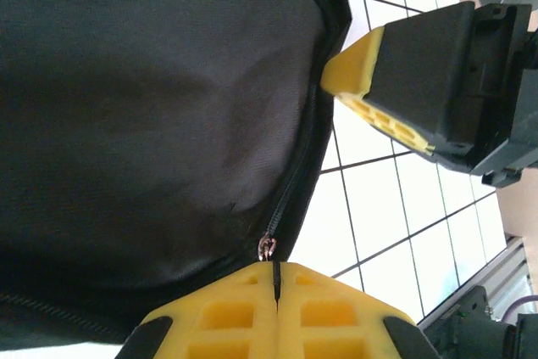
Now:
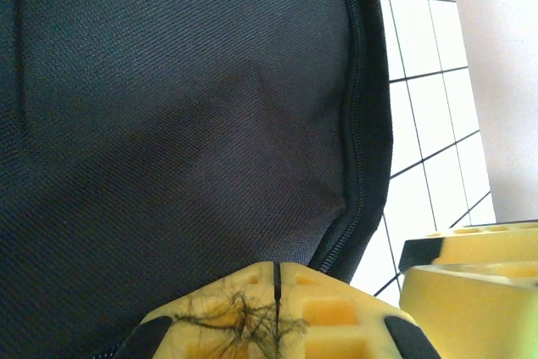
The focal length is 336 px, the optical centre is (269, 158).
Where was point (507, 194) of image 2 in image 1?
[513, 199]
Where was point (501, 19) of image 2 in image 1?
hidden
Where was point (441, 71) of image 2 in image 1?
hidden
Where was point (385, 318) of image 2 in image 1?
on the gripper
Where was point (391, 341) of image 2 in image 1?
on the gripper
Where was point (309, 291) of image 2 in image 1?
on the gripper
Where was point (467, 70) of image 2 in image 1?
hidden
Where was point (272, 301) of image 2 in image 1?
on the gripper
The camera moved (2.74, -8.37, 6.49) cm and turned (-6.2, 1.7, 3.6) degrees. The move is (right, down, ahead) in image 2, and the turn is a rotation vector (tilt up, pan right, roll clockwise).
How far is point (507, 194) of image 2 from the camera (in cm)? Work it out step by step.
Same point in image 1: (513, 199)
Lens distortion: small
Without the rotation = (513, 199) rotated by (6.2, -1.7, -3.6) degrees = (498, 147)
Parallax in y = 147 - 194 = -47 px
Pixels from centre = 147 - 158 = -11 px
Depth = (focal length · move down - pixels from centre · move ahead) / parallax = (336 · (-8.37) - (-11) · 6.49) / (-47) = (-2812.32 - (-71.39)) / (-47) = -2740.93 / (-47) = 58.3 cm
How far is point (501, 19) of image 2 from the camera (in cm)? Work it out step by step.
Same point in image 1: hidden, so can't triangulate
Depth by eye ≈ 53.0 cm
